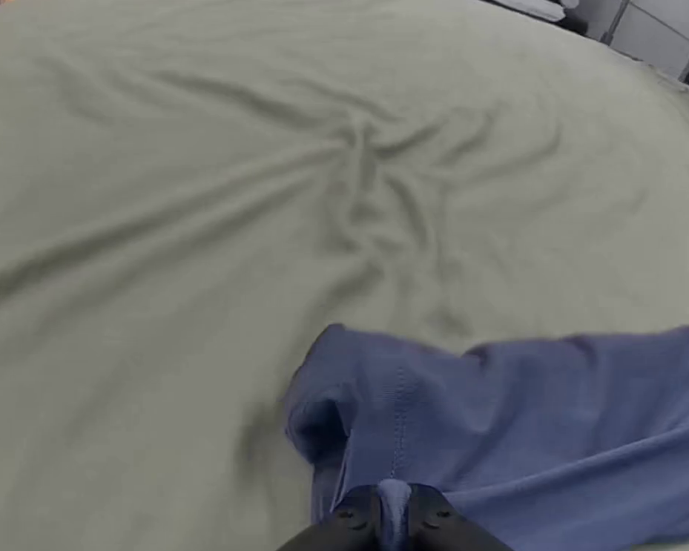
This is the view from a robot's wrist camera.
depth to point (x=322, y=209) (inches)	9.1
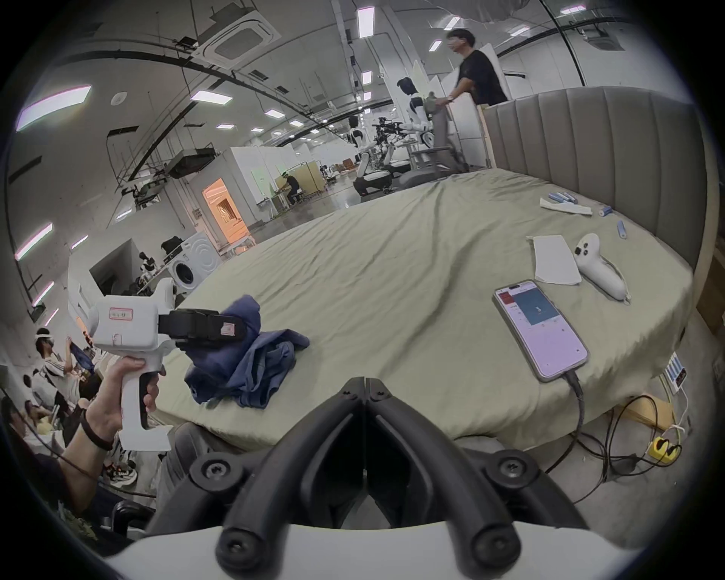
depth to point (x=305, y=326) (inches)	14.6
